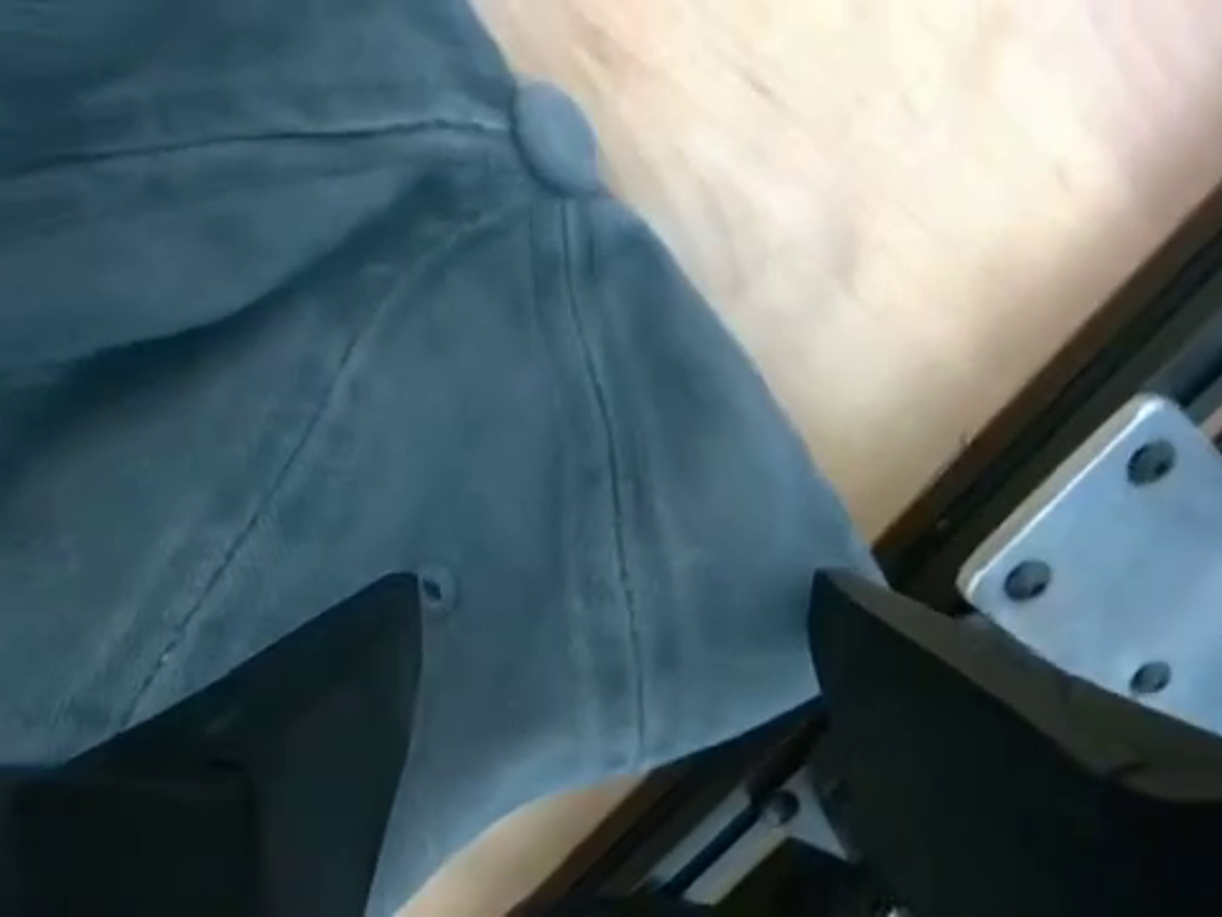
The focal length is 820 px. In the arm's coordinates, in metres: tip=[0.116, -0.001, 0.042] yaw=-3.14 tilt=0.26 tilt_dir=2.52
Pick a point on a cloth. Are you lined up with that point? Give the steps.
Cloth: pixel (602, 635)
Spot straight below the gripper: (554, 481)
Offset right in the image ≈ 0.006 m
Offset up in the image ≈ -0.024 m
Image right, in the arm's axes = (cos(yaw), sin(yaw)) = (cos(-3.14), sin(-3.14)) = (-1.000, -0.002)
Image up, in the arm's axes = (-sin(yaw), cos(yaw)) = (0.002, -1.000)
Move = offset right * image right + offset up * image up = 0.006 * (-1.000, -0.002) + (-0.024) * (0.002, -1.000) = (-0.006, 0.024) m
New position = tip + move = (0.116, -0.001) + (-0.006, 0.024) = (0.110, 0.023) m
Distance to move = sqrt((-0.006)^2 + 0.024^2) = 0.025 m
Lined up (within 0.02 m)? 0.025 >= 0.02, so no
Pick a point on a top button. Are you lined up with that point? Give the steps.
Top button: pixel (553, 128)
Spot straight below the gripper: (554, 481)
Offset right in the image ≈ 0.002 m
Offset up in the image ≈ 0.053 m
Image right, in the arm's axes = (cos(yaw), sin(yaw)) = (cos(-3.14), sin(-3.14)) = (-1.000, -0.002)
Image up, in the arm's axes = (-sin(yaw), cos(yaw)) = (0.002, -1.000)
Move = offset right * image right + offset up * image up = 0.002 * (-1.000, -0.002) + 0.053 * (0.002, -1.000) = (-0.002, -0.053) m
New position = tip + move = (0.116, -0.001) + (-0.002, -0.053) = (0.114, -0.054) m
Distance to move = sqrt((-0.002)^2 + (-0.053)^2) = 0.053 m
Lined up (within 0.02 m)? 0.053 >= 0.02, so no
